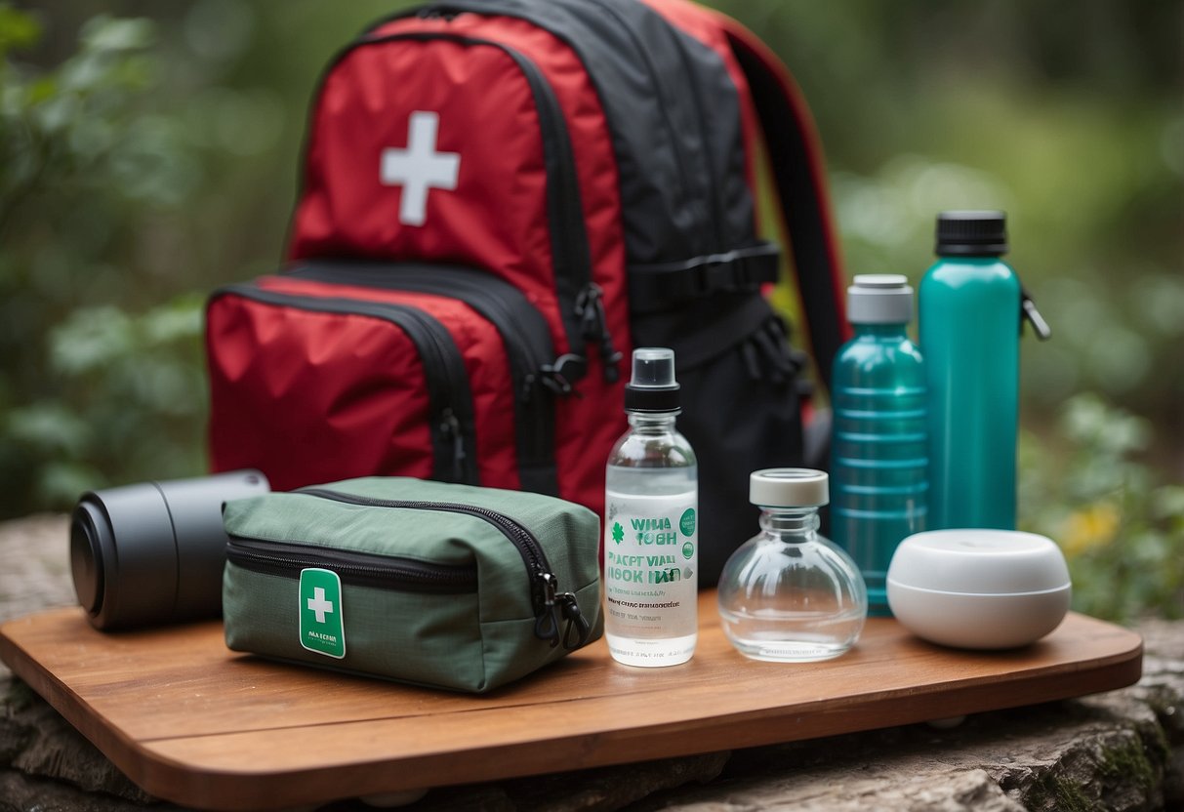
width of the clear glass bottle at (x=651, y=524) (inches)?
2 inches
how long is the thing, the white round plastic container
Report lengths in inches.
4 inches
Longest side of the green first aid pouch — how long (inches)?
8 inches
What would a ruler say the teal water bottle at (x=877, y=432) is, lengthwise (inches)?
8 inches
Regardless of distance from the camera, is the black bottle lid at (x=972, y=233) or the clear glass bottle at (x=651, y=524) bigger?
The clear glass bottle
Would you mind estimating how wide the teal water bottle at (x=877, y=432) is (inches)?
2 inches
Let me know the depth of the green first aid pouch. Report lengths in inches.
41 inches
